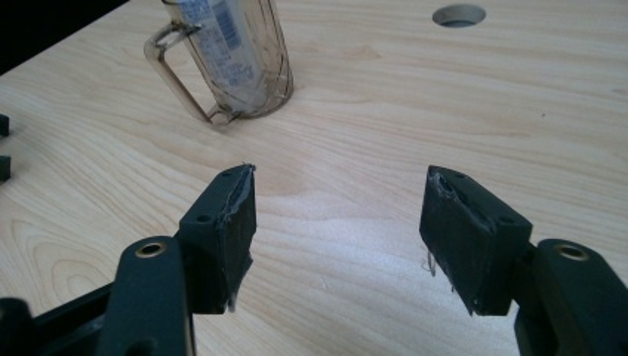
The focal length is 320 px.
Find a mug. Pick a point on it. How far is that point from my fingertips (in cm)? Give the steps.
Where the fingertips would meet: at (338, 196), depth: about 11.2 cm
Mug: at (227, 30), depth: about 21.5 cm
Ahead = object depth - fingertip depth = 21.5 - 11.2 = 10.3 cm
Right of the fingertips: about -6.6 cm
Down from the fingertips: about -10.5 cm
Straight-line distance = sqrt(ahead^2 + right^2 + down^2) = sqrt(10.3^2 + (-6.6)^2 + (-10.5)^2) = 16.1 cm
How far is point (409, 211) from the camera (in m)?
0.191
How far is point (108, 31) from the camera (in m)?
0.486
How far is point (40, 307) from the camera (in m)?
0.199
